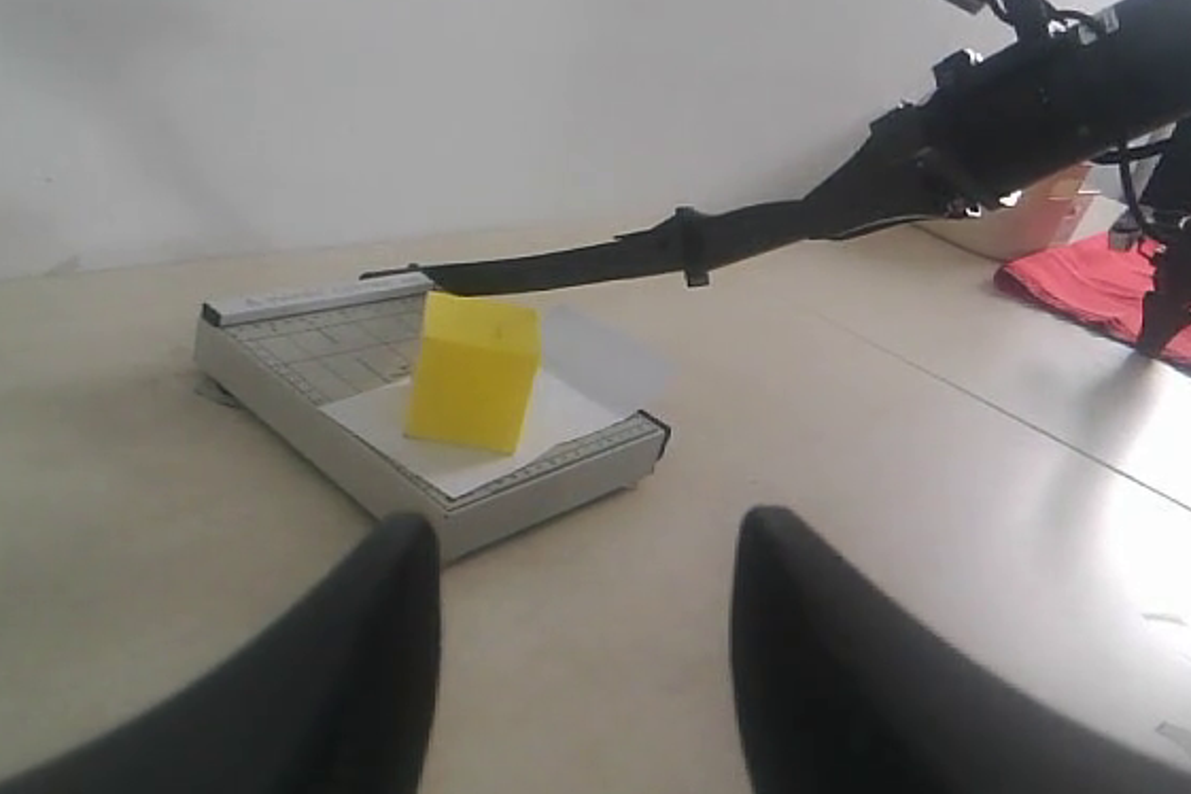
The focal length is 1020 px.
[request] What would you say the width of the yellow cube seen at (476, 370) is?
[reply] It's about 5.7 cm across.
